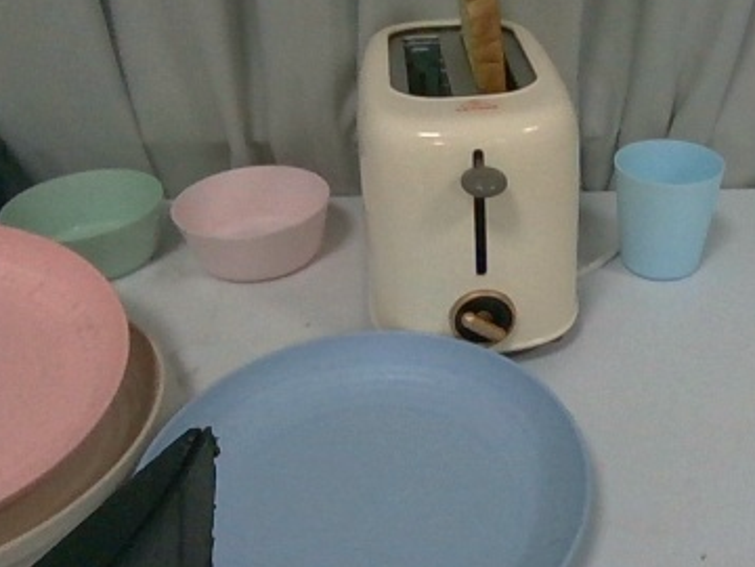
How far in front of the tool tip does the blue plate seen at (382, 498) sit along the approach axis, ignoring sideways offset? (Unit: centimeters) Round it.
about 23 cm

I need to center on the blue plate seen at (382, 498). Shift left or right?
left

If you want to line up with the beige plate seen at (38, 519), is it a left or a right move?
left

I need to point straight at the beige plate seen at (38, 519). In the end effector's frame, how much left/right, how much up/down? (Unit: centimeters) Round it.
left 21 cm, then down 25 cm

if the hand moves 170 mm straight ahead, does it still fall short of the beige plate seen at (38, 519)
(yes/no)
yes

